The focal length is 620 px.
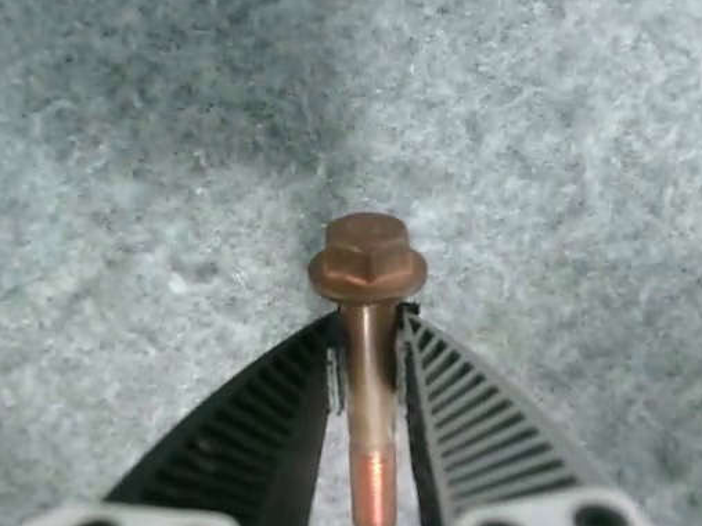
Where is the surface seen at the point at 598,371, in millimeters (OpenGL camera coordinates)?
(72, -31, -179)

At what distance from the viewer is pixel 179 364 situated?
16.5cm

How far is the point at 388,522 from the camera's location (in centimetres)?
13.5

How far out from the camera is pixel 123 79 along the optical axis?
15.6 cm

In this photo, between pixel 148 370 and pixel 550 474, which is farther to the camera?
pixel 148 370

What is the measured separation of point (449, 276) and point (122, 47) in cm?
10.2

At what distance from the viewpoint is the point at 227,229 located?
16.3cm

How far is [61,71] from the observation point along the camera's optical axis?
154 millimetres

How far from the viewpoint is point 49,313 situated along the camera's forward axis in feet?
0.53

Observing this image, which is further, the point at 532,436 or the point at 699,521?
the point at 699,521

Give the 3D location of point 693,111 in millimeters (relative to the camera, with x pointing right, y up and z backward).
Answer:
(98, 43, -174)

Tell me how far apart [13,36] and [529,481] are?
0.15m

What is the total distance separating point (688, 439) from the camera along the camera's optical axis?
0.18 metres

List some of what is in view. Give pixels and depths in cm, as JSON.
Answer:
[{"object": "bolt", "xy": [367, 263], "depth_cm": 11.1}]

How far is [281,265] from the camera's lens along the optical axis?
16.6cm

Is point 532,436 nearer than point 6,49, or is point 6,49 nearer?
point 532,436

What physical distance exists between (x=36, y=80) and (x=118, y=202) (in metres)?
0.04

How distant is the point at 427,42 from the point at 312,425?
10.6cm
